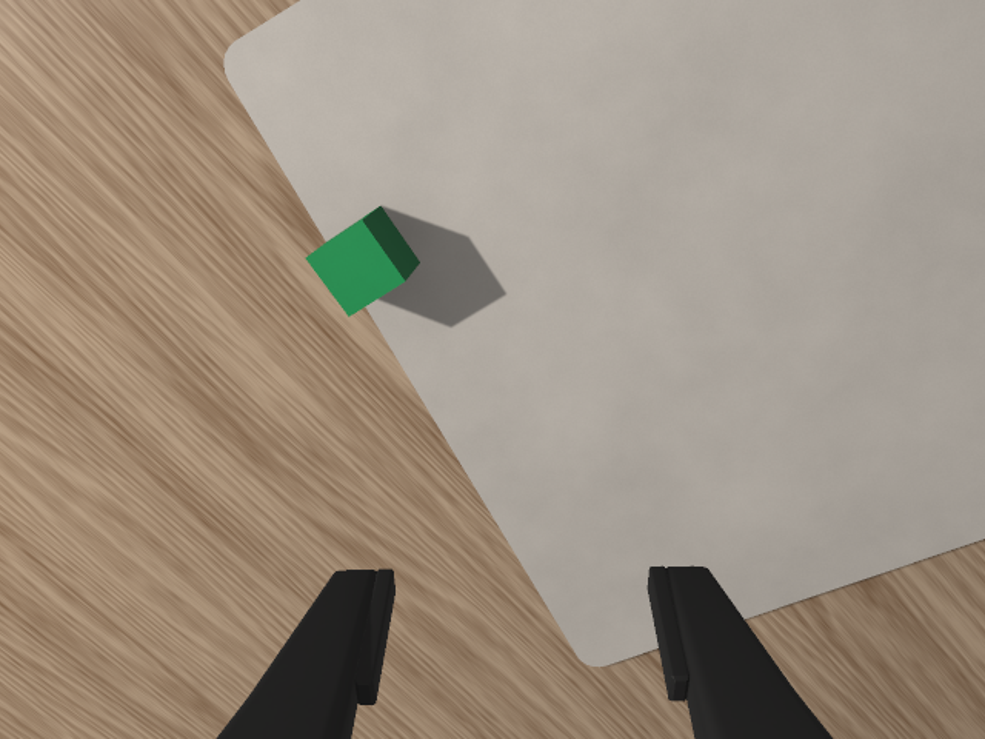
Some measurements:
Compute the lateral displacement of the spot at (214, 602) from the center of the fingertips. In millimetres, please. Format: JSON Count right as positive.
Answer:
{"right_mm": -162}
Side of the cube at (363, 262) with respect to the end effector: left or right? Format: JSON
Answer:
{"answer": "left"}
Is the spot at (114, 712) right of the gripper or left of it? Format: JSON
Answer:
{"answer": "left"}
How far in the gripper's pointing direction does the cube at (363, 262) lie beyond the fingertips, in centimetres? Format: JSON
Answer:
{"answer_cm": 20.1}
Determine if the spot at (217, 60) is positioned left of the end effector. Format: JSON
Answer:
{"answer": true}
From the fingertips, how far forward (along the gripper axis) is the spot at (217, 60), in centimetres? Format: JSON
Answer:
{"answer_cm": 24.7}
